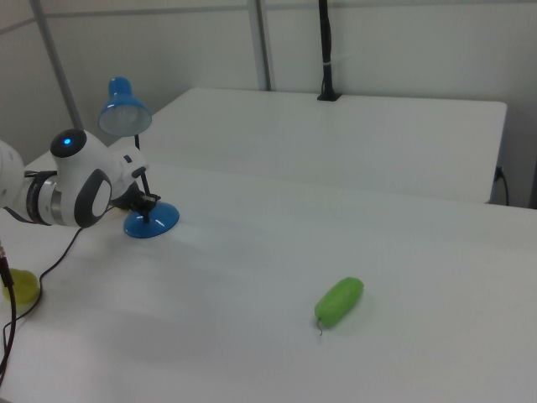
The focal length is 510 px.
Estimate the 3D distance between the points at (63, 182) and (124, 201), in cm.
19.5
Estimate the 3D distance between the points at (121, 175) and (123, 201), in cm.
8.1
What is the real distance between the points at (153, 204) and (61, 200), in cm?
26.2
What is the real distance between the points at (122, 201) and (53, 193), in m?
0.189
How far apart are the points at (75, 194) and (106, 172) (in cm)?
9.1
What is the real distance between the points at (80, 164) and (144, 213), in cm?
32.3
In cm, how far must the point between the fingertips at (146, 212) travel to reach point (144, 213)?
2.5
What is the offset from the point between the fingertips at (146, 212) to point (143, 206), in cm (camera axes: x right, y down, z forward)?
0.4, -1.5, -5.1
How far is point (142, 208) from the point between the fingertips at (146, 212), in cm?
5.9
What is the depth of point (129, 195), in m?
1.107
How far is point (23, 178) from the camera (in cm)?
76.7
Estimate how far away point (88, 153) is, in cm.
93.9
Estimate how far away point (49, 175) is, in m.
0.976
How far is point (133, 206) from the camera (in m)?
1.166
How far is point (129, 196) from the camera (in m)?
1.110
